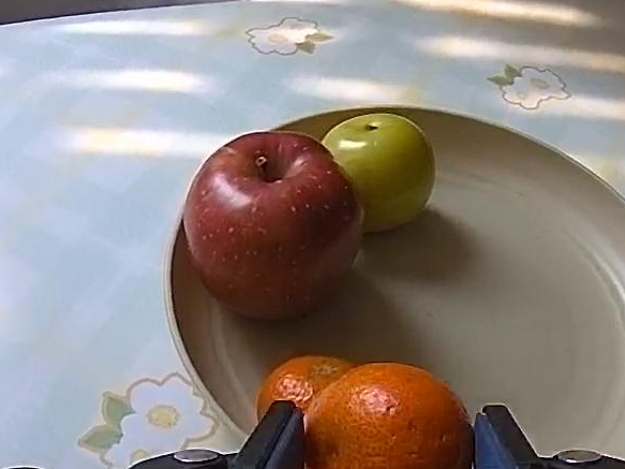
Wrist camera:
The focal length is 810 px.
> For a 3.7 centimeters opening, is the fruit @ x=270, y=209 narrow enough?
No.
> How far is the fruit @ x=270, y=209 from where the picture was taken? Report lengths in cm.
25.1 centimeters.
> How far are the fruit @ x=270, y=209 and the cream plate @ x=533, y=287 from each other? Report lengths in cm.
12.5 centimeters.
